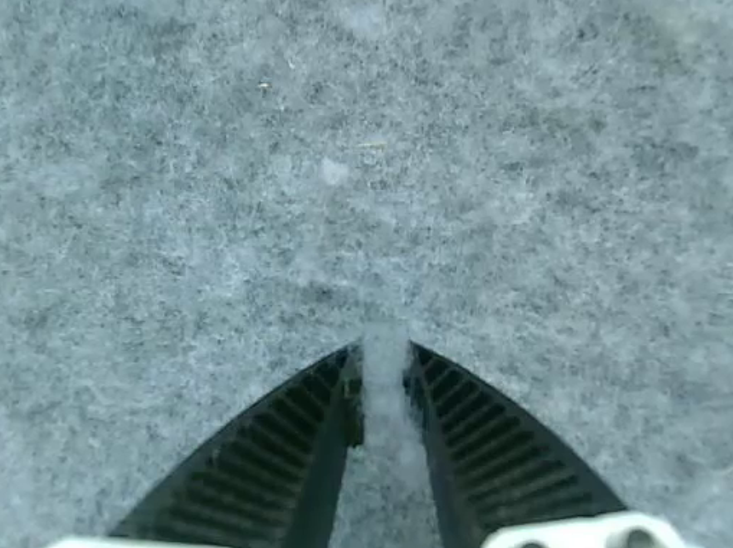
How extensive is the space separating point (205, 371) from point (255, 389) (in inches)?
0.49

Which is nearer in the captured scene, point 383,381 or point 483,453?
point 483,453

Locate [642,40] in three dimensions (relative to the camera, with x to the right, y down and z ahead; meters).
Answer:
(0.053, -0.045, 0.123)

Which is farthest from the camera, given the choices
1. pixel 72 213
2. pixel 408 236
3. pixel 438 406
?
pixel 72 213

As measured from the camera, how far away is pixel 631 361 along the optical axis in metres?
0.123

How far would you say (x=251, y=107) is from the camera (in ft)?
0.473

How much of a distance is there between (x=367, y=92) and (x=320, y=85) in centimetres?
1.1

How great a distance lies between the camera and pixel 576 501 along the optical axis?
0.291ft

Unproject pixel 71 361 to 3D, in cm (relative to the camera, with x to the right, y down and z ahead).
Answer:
(-6.8, 2.0, 15.6)

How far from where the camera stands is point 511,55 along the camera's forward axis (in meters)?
0.129

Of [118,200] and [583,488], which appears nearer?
[583,488]

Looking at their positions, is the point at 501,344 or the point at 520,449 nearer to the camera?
the point at 520,449

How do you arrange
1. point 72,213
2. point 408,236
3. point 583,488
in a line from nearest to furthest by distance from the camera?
point 583,488 < point 408,236 < point 72,213

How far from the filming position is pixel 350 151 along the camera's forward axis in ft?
0.453

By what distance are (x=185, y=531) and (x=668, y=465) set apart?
0.089 m

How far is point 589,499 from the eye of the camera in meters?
0.089

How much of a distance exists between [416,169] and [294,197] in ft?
0.090

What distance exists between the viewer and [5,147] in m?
0.161

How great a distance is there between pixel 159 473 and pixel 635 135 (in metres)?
0.125

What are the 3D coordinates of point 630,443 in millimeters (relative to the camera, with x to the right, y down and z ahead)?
(50, 33, 123)

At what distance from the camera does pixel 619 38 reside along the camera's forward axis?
0.124m

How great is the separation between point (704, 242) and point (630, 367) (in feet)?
0.090

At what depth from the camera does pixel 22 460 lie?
160 millimetres
